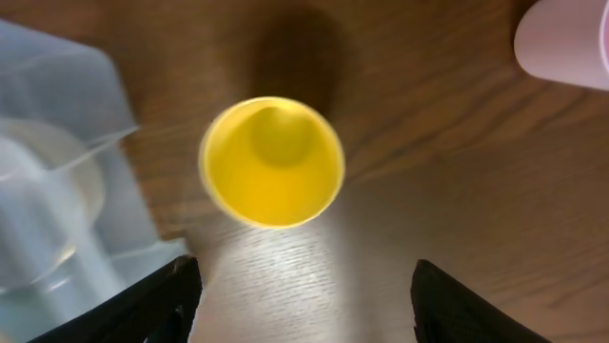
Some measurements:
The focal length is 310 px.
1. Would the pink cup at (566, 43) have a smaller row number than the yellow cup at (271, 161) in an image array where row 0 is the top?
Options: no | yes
yes
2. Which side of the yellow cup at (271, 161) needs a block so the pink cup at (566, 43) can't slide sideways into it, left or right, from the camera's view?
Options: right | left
right
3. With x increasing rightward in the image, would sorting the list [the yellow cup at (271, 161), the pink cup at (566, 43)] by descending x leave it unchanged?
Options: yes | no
no
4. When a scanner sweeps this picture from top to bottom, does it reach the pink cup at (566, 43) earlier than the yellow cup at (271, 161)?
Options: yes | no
yes
